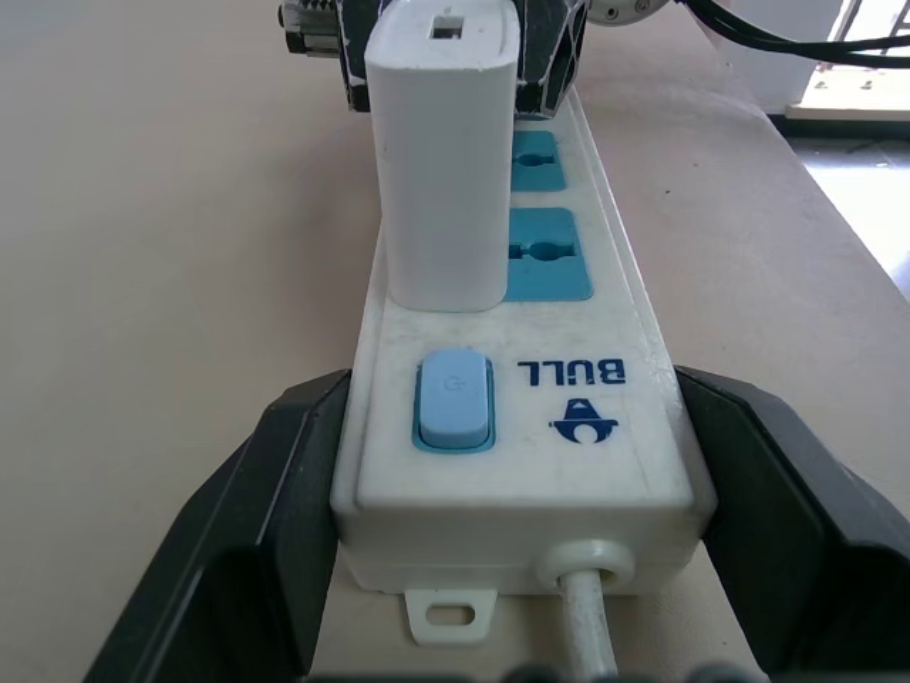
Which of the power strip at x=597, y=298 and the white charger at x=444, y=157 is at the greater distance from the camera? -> Checking the power strip at x=597, y=298 against the white charger at x=444, y=157, the farther from the camera turns out to be the power strip.
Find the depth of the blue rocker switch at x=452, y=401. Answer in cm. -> The depth of the blue rocker switch at x=452, y=401 is 9.0 centimeters.
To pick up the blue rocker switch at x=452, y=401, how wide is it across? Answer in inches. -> To fit around the blue rocker switch at x=452, y=401, the fingers should spread 0.5 inches.
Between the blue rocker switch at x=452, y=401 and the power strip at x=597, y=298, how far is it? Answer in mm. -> The actual distance between the power strip at x=597, y=298 and the blue rocker switch at x=452, y=401 is close to 42 millimeters.
